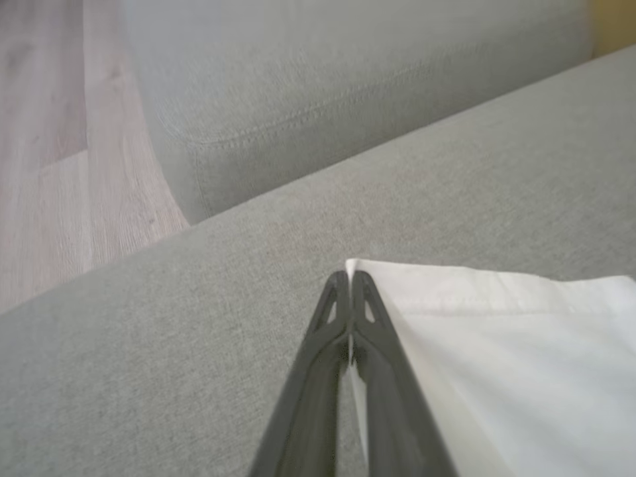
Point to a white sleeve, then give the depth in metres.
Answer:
[520, 344], 0.131 metres

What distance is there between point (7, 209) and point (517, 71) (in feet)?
3.570

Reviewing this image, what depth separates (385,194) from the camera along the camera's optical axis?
19.9cm

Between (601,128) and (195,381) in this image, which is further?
(601,128)

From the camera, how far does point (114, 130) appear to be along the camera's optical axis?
0.924 m

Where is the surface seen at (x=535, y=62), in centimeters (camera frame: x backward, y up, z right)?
(-36.1, 20.8, 25.6)

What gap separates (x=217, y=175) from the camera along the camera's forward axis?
1.065ft

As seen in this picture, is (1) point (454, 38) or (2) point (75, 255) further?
(2) point (75, 255)

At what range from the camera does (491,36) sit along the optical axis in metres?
0.336

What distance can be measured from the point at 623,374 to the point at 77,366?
0.844 feet

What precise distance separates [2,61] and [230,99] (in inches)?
62.19

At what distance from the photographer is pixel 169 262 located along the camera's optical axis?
207mm

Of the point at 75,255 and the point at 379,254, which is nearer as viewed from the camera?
the point at 379,254

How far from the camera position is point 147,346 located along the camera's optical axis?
170mm

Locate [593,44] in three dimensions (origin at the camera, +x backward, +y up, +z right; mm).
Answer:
(-397, 263, 367)

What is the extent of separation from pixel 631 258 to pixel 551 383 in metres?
0.077

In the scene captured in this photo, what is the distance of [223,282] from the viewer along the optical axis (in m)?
0.184

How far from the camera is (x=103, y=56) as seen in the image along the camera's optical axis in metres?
1.170
